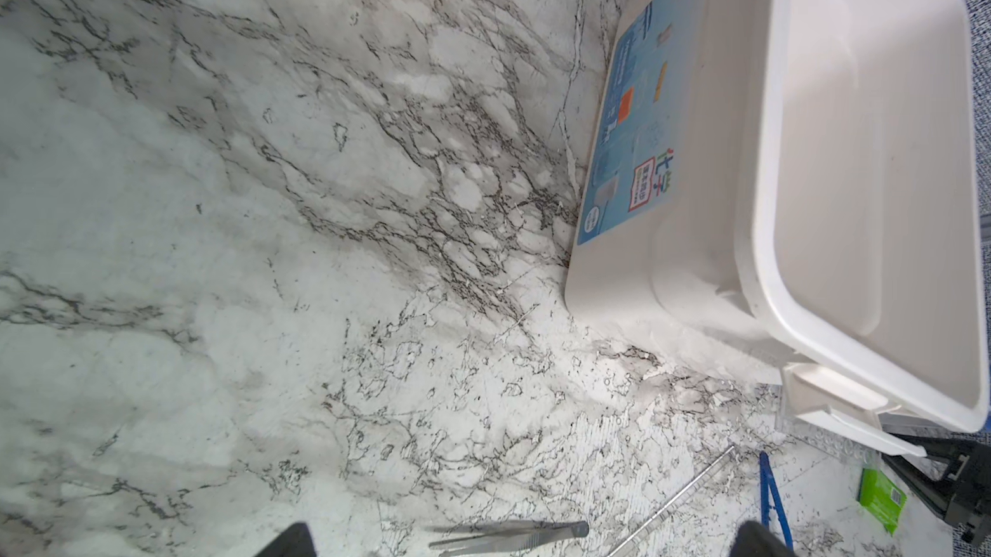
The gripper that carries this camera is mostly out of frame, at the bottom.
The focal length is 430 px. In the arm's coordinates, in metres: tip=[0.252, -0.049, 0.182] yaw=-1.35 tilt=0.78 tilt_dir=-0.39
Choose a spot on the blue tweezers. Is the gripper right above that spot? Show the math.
Blue tweezers: pixel (764, 460)
Where the gripper would land: (366, 443)
Offset right in the picture ≈ 0.371 m
Offset up in the picture ≈ -0.043 m
Picture right, in the arm's axes = (cos(yaw), sin(yaw)) = (cos(-1.35), sin(-1.35)) = (0.219, -0.976)
Picture up, in the arm's axes = (-sin(yaw), cos(yaw)) = (0.976, 0.219)
Move = offset right × picture right + offset up × picture up = 0.371 × (0.219, -0.976) + (-0.043) × (0.976, 0.219) = (0.039, -0.372) m
New position = tip + move = (0.252, -0.049) + (0.039, -0.372) = (0.291, -0.421) m
Distance to move = √(0.039² + (-0.372)²) = 0.374 m
Lined up (within 0.02 m)? 0.374 ≥ 0.02, so no
